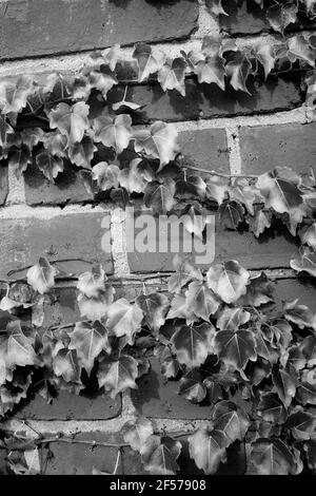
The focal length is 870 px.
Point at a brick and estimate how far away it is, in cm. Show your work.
Location: (210, 100)
Edge pixels: (111, 102), (300, 94)
Size in pixels = sqrt((300 - 111)**2 + (102 - 94)**2) = 189 px
True size ~ 20.4 cm
Distance from the camera = focal length * true size / size in pixels = 870 * 20.4 / 189 = 93.9 cm
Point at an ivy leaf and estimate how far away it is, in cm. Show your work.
Location: (89, 343)
Edge pixels: (89, 375), (91, 324)
Size in pixels = sqrt((91 - 89)**2 + (375 - 324)**2) = 51 px
True size ~ 5.3 cm
Distance from the camera = focal length * true size / size in pixels = 870 * 5.3 / 51 = 90.4 cm
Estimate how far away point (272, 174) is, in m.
0.89
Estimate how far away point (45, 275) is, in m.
0.93
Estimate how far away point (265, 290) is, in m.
0.91
